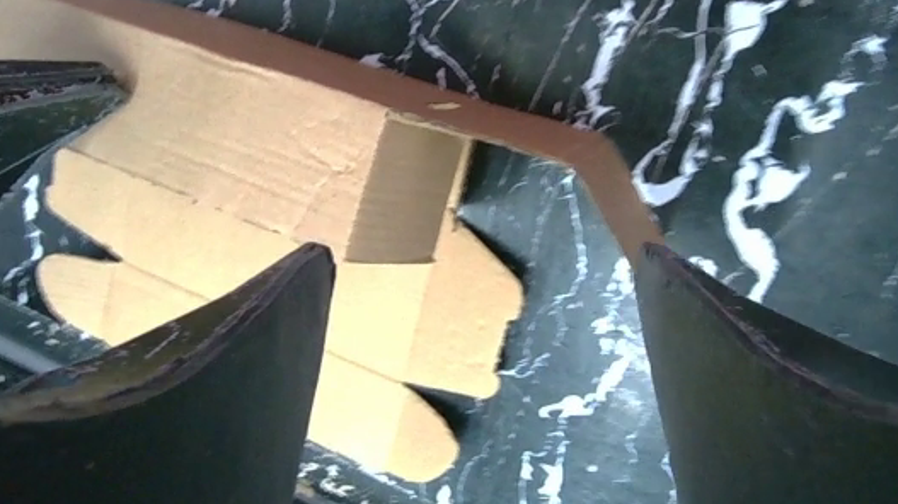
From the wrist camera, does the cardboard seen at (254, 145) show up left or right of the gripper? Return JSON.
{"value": "left"}
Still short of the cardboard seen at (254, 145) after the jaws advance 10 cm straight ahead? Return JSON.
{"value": false}
